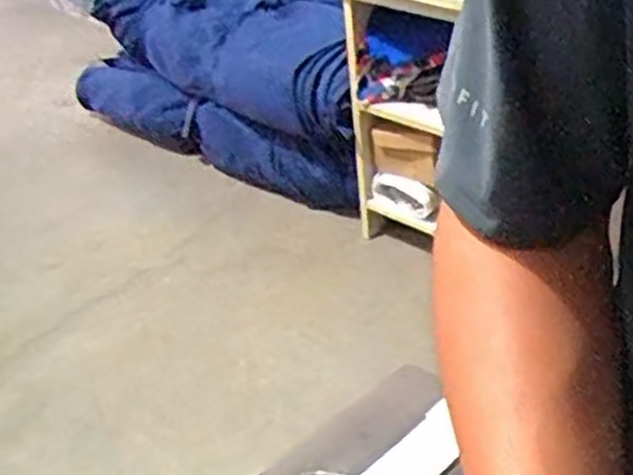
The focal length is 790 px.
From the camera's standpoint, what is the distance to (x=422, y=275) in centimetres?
150.7

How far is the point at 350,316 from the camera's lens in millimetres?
1467

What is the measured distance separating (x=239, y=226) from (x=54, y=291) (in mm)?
392

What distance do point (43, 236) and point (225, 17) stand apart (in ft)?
2.051

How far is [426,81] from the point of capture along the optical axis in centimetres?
139.9

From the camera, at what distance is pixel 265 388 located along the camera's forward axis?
1.348 metres

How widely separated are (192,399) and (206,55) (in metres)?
0.815

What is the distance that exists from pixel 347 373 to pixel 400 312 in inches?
6.61

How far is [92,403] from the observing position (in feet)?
4.321

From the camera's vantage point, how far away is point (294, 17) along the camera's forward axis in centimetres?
165.2

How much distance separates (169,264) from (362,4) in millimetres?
636

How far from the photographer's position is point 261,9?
5.639 feet

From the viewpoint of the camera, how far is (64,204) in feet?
5.990

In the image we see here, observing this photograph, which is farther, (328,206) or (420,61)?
(328,206)

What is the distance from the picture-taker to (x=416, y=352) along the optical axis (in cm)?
135.7

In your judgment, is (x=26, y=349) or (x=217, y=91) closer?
(x=26, y=349)

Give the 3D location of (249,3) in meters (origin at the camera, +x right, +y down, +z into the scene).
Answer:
(-0.141, -0.505, 1.746)

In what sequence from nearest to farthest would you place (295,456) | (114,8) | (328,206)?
(295,456) → (328,206) → (114,8)

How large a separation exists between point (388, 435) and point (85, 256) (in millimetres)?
1145

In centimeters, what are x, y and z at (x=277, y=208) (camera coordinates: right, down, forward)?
(-8.3, -6.3, 174.0)

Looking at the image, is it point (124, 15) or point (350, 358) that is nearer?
point (350, 358)

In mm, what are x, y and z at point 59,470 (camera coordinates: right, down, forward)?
(-380, 348, 1213)

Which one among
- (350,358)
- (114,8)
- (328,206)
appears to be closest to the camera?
(350,358)
